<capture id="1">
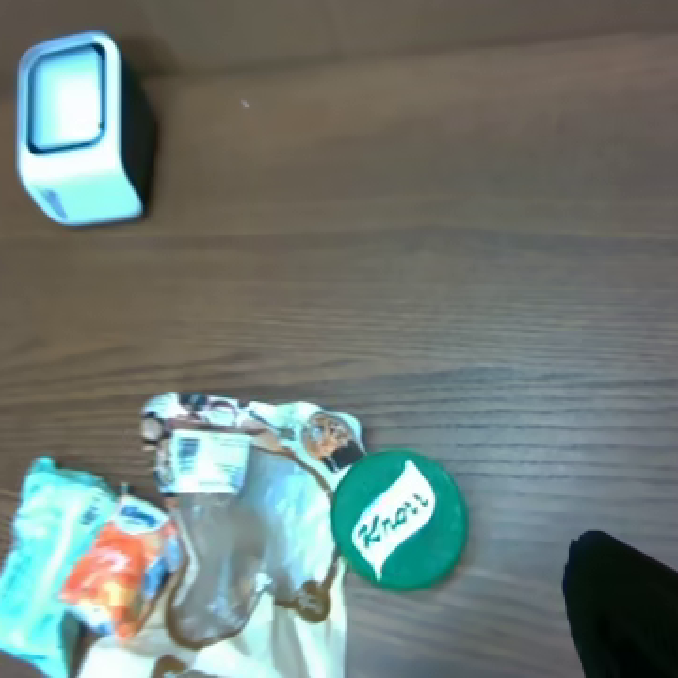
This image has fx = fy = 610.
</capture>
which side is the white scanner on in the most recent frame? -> left
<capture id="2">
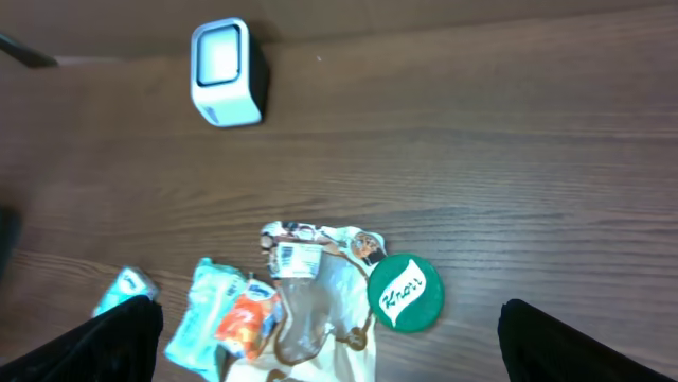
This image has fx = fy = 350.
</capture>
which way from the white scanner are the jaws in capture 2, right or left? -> right
